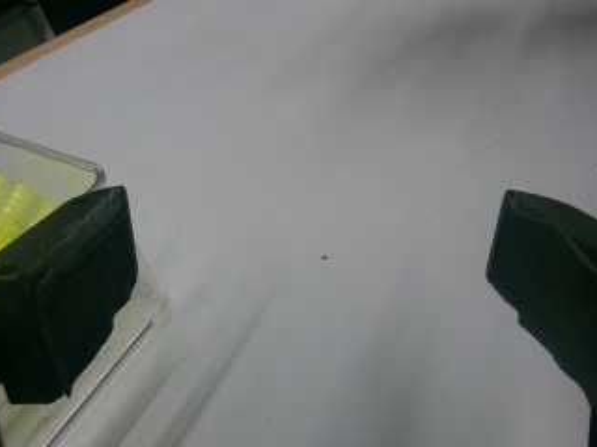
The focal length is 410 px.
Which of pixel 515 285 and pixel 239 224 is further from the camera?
pixel 239 224

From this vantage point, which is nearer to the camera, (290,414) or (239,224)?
(290,414)

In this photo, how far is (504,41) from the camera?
0.346m

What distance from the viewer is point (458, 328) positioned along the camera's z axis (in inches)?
6.62

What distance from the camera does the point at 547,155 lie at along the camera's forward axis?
0.783ft

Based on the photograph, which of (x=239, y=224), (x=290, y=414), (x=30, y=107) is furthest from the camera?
(x=30, y=107)

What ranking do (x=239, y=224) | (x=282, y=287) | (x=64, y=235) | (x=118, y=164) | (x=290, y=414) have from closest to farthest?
1. (x=64, y=235)
2. (x=290, y=414)
3. (x=282, y=287)
4. (x=239, y=224)
5. (x=118, y=164)

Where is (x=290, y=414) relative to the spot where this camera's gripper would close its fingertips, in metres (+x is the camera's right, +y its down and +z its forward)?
(-0.009, 0.069, 0.038)

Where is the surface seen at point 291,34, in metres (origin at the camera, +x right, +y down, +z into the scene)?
(-0.007, -0.188, 0.401)

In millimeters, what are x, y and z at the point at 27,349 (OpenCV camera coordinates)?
(-44, 20, 63)

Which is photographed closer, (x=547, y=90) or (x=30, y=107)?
(x=547, y=90)

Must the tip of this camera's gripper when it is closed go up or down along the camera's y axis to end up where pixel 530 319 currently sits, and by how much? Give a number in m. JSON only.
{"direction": "down", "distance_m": 0.017}

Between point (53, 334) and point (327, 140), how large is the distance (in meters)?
0.224

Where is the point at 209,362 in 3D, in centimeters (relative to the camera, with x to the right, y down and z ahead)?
(-3.7, 5.8, 16.7)

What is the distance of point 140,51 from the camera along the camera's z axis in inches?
16.07

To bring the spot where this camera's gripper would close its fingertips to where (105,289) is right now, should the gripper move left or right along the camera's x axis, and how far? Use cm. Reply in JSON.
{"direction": "left", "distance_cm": 4.5}

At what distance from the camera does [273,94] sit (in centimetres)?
31.9

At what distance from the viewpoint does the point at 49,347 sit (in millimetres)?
64

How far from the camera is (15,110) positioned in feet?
1.119

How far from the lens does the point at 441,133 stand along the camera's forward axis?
263 mm

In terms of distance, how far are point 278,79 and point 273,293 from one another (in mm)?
212

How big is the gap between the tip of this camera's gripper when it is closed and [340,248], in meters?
0.093

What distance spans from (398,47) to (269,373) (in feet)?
1.008

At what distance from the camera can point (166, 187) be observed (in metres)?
0.249

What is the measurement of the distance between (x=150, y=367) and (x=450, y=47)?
1.106ft

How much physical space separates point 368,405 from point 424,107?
211 millimetres

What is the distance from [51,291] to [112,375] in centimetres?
12.0
